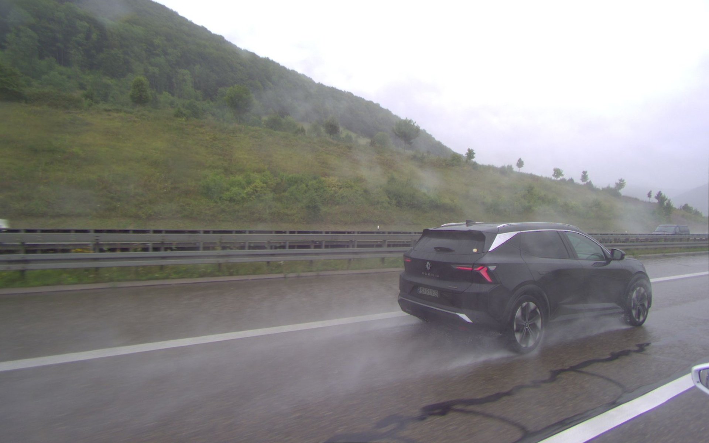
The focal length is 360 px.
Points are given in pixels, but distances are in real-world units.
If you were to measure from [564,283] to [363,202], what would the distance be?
1442 inches

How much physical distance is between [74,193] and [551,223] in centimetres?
6027

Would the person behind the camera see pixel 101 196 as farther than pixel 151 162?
No

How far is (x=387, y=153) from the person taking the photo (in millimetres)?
67791

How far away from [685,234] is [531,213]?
1210 inches

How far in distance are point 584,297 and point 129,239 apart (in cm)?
915

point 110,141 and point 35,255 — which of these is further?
point 110,141

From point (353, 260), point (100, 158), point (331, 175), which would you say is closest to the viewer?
point (353, 260)

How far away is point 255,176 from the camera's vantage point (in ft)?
126

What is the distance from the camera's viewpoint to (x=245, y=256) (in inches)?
381

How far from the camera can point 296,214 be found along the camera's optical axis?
34767mm

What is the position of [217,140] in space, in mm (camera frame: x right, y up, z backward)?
(-18758, 10738, -48789)

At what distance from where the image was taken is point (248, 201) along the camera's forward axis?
34105 millimetres

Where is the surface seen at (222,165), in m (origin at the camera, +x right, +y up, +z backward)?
(-15.29, 6.36, -41.21)

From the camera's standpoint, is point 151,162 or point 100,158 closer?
point 100,158

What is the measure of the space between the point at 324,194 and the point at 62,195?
2196 centimetres

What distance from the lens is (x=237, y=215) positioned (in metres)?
32.2

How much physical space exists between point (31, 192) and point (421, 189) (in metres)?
38.1

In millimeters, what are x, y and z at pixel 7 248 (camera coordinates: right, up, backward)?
(-8435, -554, -8767)

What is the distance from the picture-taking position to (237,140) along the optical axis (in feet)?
168

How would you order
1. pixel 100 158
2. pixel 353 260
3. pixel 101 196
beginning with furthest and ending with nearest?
pixel 100 158 → pixel 101 196 → pixel 353 260

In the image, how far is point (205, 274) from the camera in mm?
9276

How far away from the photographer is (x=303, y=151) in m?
54.9
